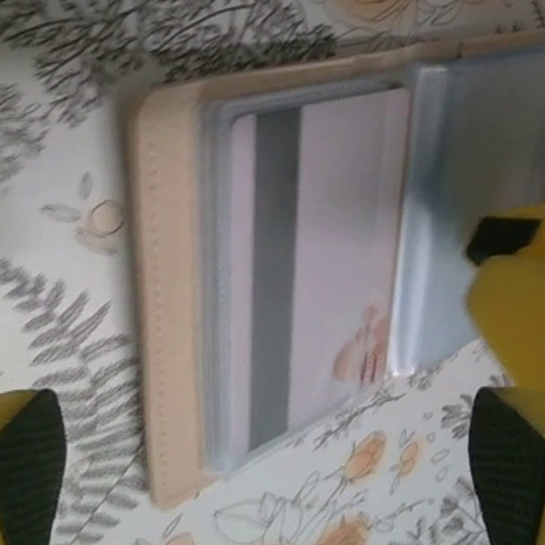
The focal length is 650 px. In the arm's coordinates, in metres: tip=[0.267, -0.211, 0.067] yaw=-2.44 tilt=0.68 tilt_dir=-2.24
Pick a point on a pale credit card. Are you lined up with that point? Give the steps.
Pale credit card: pixel (324, 265)
Going straight down, the gripper lands at: (106, 286)
Gap right in the image ≈ 0.052 m
Gap up in the image ≈ -0.007 m (as if seen from straight overhead; perspective puts the point's pixel above the landing spot)
Image right, in the arm's axes = (cos(yaw), sin(yaw)) = (cos(-2.44), sin(-2.44)) = (-0.764, -0.645)
Image up, in the arm's axes = (-sin(yaw), cos(yaw)) = (0.645, -0.764)
Move = gap right × image right + gap up × image up = 0.052 × (-0.764, -0.645) + (-0.007) × (0.645, -0.764) = (-0.044, -0.028) m
New position = tip + move = (0.267, -0.211) + (-0.044, -0.028) = (0.223, -0.239) m
Distance to move = √((-0.044)² + (-0.028)²) = 0.052 m
Lined up (within 0.02 m)? 0.052 ≥ 0.02, so no
